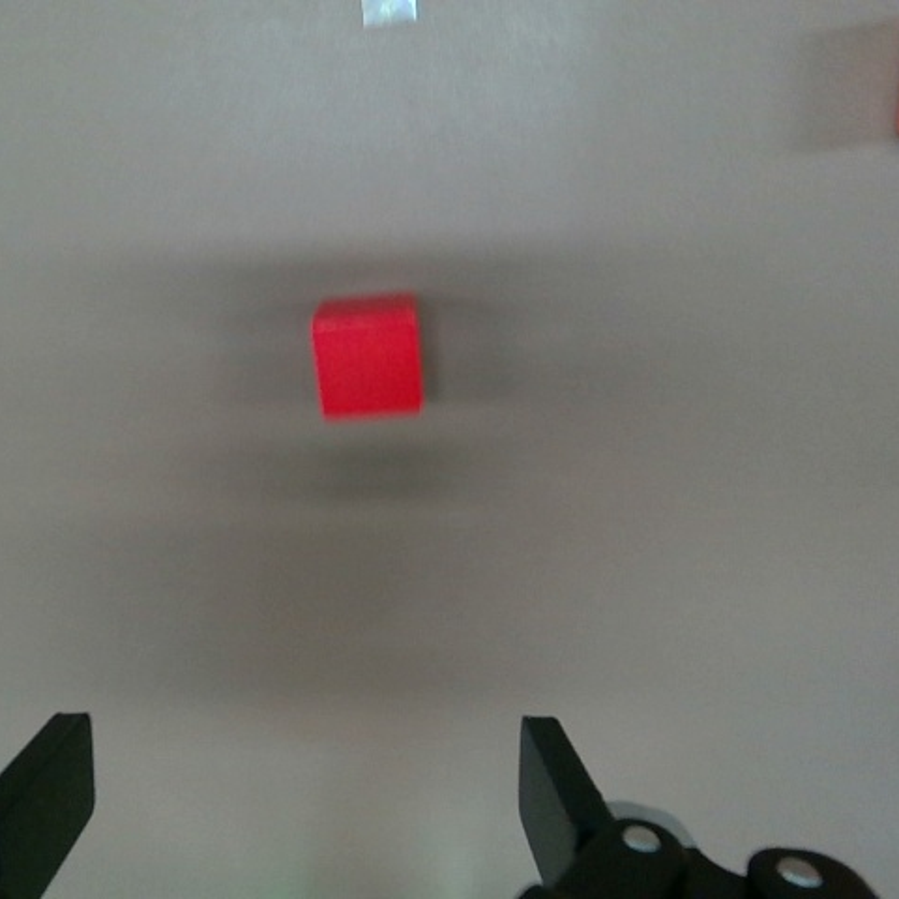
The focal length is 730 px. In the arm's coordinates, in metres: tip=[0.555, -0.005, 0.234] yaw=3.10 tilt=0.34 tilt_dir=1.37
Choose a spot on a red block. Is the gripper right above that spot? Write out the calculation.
Red block: at (362, 336)
Going straight down, the gripper lands at: (355, 409)
Gap right in the picture ≈ 0.003 m
Gap up in the picture ≈ 0.036 m
Picture right, in the arm's axes = (cos(yaw), sin(yaw)) = (cos(3.10), sin(3.10)) = (-0.999, 0.042)
Picture up, in the arm's axes = (-sin(yaw), cos(yaw)) = (-0.042, -0.999)
Move = gap right × picture right + gap up × picture up = 0.003 × (-0.999, 0.042) + 0.036 × (-0.042, -0.999) = (-0.005, -0.036) m
Target = tip + move = (0.555, -0.005) + (-0.005, -0.036) = (0.550, -0.041) m
Distance to move = √((-0.005)² + (-0.036)²) = 0.036 m
Lined up (within 0.02 m)? 0.036 ≥ 0.02, so no
